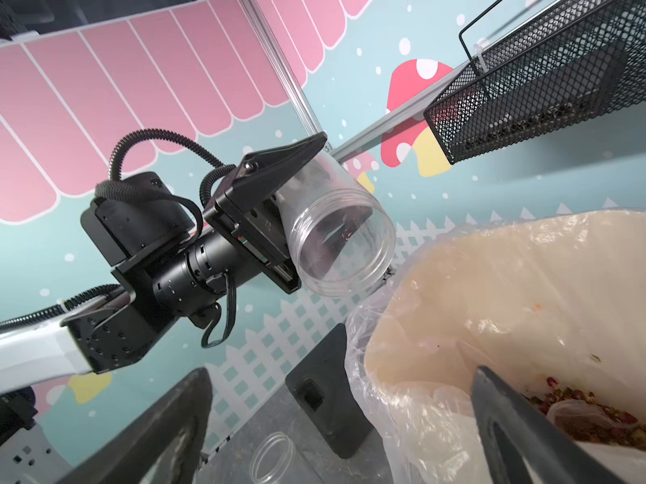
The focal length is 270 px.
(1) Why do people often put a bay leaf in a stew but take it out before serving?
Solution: It adds flavour while cooking but stays too tough to eat pleasantly.
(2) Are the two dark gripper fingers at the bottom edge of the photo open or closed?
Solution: Open, with a gap between
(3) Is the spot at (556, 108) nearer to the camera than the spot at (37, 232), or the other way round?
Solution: the spot at (556, 108)
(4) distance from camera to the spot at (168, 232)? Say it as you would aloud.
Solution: twenty-five centimetres
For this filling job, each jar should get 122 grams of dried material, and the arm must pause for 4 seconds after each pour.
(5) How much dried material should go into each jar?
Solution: 122 grams
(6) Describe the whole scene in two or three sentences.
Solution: A black and white robot arm holds a clear jar near a plastic-lined container with small reddish dried bits inside. Another clear jar stands on the grey surface below, and a black mesh basket is at the upper right. The wall behind is light blue with pink scallops, white dots and cartoon mushrooms.
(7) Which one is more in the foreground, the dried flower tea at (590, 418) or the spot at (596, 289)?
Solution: the spot at (596, 289)
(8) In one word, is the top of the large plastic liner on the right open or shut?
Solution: Open
